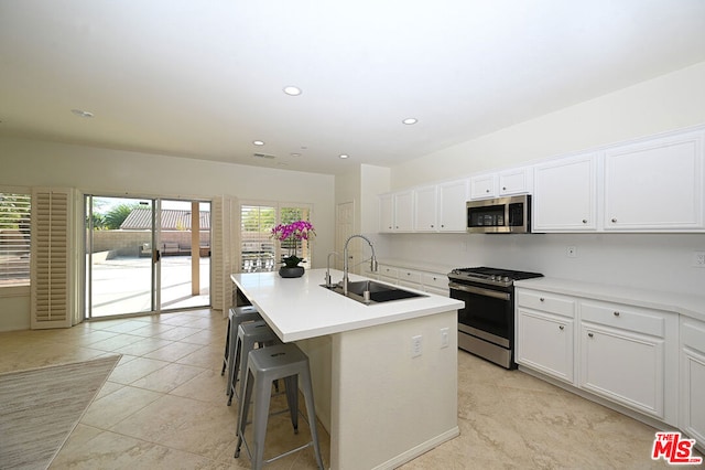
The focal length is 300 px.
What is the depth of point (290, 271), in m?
3.14
